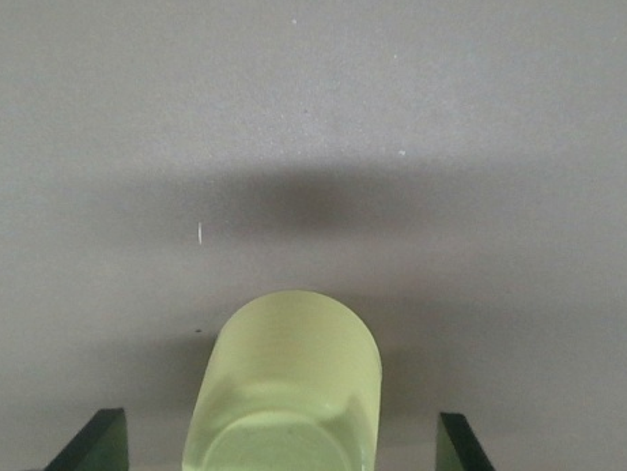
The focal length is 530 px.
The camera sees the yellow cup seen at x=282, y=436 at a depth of 6 inches.
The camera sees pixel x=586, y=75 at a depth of 8 inches.
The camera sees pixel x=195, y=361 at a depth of 9 inches.
